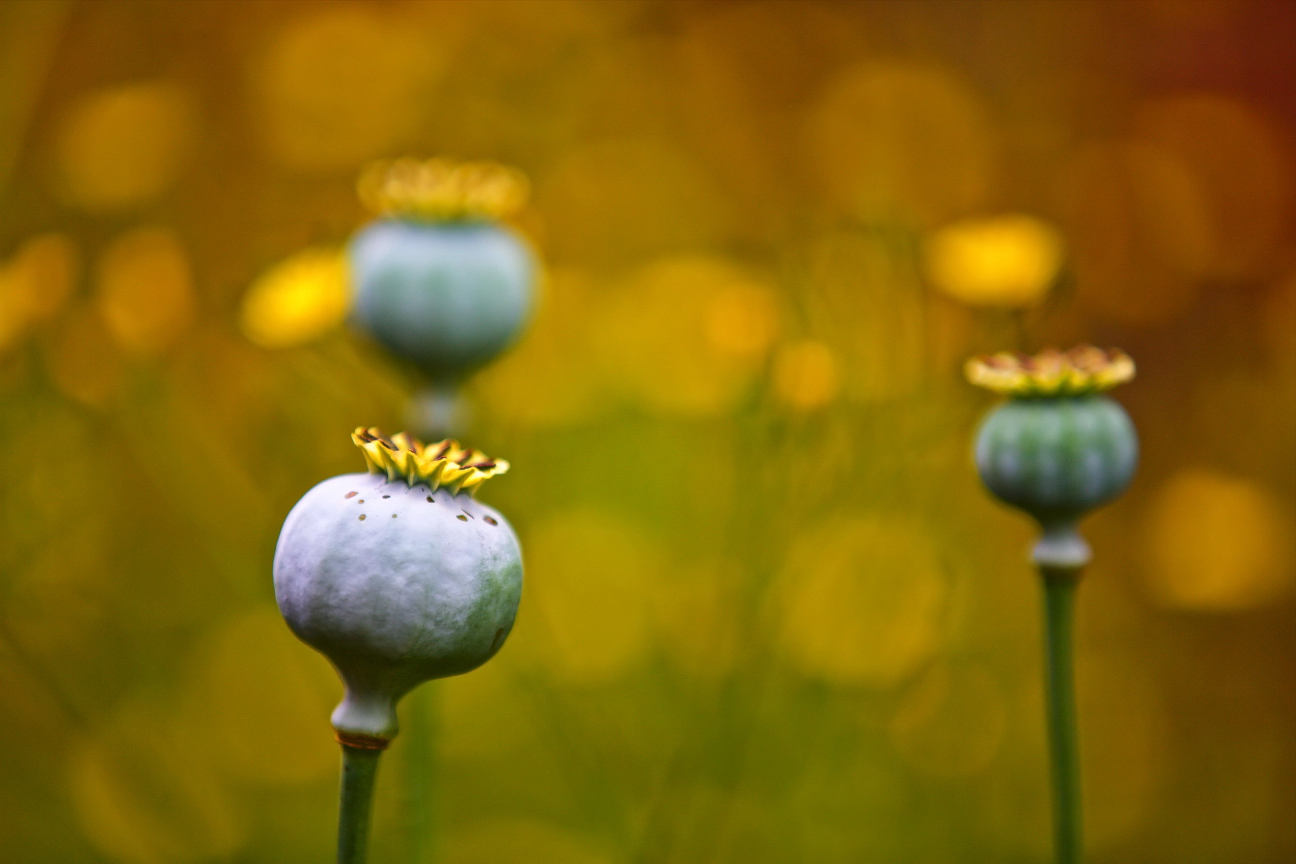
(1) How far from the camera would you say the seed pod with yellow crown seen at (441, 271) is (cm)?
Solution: Relative to the camera, the seed pod with yellow crown seen at (441, 271) sits at a depth of 42.7 centimetres.
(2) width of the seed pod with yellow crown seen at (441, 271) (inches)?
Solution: The seed pod with yellow crown seen at (441, 271) has a width of 1.6 inches.
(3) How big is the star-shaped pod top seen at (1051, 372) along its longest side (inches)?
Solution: The object referred to as the star-shaped pod top seen at (1051, 372) is roughly 1.2 inches long.
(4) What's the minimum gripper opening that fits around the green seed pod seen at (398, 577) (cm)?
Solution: The green seed pod seen at (398, 577) measures 3.7 centimetres across.
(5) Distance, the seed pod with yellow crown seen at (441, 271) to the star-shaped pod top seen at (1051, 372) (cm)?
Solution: The distance of the seed pod with yellow crown seen at (441, 271) from the star-shaped pod top seen at (1051, 372) is about 14.5 centimetres.
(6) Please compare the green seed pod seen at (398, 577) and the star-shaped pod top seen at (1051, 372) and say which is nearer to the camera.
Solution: The nearer to the camera, of the green seed pod seen at (398, 577) and the star-shaped pod top seen at (1051, 372), is the green seed pod.
